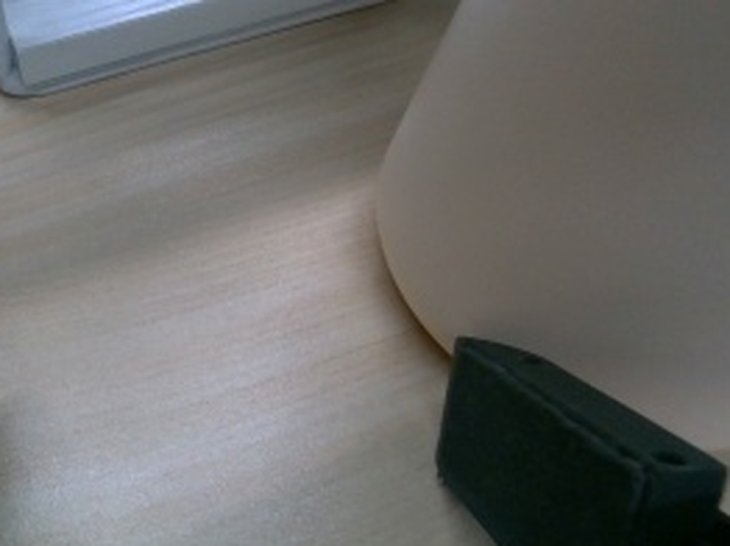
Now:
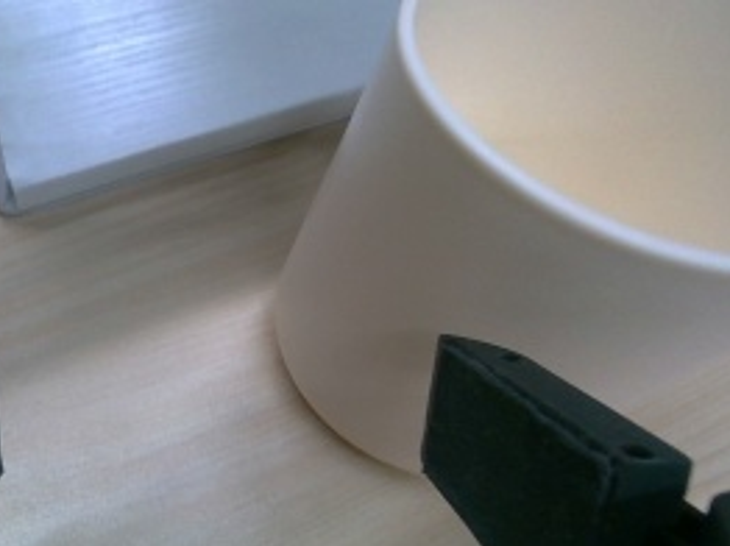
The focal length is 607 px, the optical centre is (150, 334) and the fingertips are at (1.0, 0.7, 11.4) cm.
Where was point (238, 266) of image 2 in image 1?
[318, 159]
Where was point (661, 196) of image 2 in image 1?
out of view
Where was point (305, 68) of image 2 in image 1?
out of view
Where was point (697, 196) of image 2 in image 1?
out of view
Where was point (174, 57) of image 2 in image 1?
out of view
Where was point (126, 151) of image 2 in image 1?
[163, 7]
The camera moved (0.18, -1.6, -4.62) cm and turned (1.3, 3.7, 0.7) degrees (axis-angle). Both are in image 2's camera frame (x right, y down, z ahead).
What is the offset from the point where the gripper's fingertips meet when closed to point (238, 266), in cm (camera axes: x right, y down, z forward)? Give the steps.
Match in image 1: (318, 159)
Lens distortion: small
Without the rotation = (318, 159) rotated by (-1.3, -3.7, -0.7) degrees = (274, 175)
Disparity in y = 175 − 266 = -91 px
Pixels from centre = 175 − 334 = -159 px
Depth = (focal length × move down − pixels from centre × move ahead) ÷ disparity = (607 × (-1.6) − (-159) × (-4.62)) ÷ (-91) = (-971.2 − 734.58) ÷ (-91) = -1705.78 ÷ (-91) = 18.7 cm
Right of the camera = (x − centre x) × depth ÷ focal length = (238 − 150) × 18.7 ÷ 607 = 2.7 cm
Down from the camera = (y − centre y) × depth ÷ focal length = (266 − 334) × 18.7 ÷ 607 = -2.1 cm
From the fingertips = (right, down, depth) − fingertips = (2.7, -2.1, 18.7) − (1.0, 0.7, 11.4) = (1.7, -2.8, 7.3) cm
Between the fingers? no
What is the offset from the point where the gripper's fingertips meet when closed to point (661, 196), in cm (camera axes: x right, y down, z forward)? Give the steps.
Match in image 1: out of view, so can't triangulate
Depth ≈ 13.8 cm
Right of the camera ≈ 11.8 cm
Down from the camera ≈ -3.2 cm
From the fingertips = (right, down, depth) − fingertips = (11.8, -3.2, 13.8) − (1.0, 0.7, 11.4) = (10.8, -3.9, 2.4) cm
Between the fingers? no
